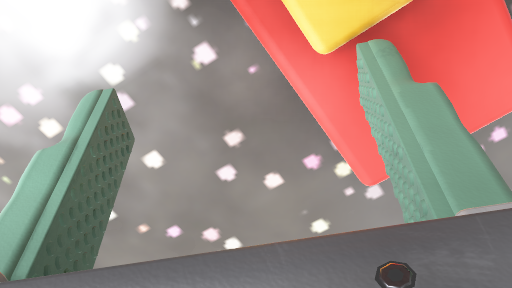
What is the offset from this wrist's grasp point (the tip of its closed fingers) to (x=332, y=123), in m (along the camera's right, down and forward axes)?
(0.033, 0.008, 0.030)

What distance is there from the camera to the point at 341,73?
17.1cm

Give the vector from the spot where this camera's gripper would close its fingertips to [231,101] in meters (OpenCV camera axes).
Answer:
(-0.006, -0.004, 0.074)

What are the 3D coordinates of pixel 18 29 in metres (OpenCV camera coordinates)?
(-0.097, -0.047, 0.202)

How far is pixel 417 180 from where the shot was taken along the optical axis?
0.300 ft

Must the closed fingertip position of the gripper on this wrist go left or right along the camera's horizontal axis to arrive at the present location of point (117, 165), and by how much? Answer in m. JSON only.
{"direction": "left", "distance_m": 0.034}

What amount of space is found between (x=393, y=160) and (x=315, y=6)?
0.054m

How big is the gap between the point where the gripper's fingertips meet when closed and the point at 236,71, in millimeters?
68

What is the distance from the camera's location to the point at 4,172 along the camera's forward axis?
239 millimetres

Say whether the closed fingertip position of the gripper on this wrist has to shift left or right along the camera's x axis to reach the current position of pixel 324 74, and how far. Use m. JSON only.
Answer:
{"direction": "right", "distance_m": 0.029}

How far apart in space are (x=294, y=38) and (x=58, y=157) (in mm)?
84

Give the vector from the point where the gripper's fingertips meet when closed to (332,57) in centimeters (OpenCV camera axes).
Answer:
(3.1, -1.4, 1.5)

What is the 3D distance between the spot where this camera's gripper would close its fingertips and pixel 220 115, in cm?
7.8

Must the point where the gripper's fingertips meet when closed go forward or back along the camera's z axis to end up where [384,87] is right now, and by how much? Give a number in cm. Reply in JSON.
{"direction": "back", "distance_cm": 3.2}

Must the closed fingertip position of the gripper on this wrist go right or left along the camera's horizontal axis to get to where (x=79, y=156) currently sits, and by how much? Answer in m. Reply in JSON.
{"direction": "left", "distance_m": 0.038}

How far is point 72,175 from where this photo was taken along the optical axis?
11.4cm

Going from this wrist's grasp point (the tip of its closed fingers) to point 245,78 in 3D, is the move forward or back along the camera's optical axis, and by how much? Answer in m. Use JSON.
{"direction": "forward", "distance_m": 0.068}

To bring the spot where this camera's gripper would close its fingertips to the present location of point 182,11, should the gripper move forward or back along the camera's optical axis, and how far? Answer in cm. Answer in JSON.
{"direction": "forward", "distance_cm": 5.0}

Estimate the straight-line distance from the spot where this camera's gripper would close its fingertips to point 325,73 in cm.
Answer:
3.6

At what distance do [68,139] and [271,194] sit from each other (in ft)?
0.472
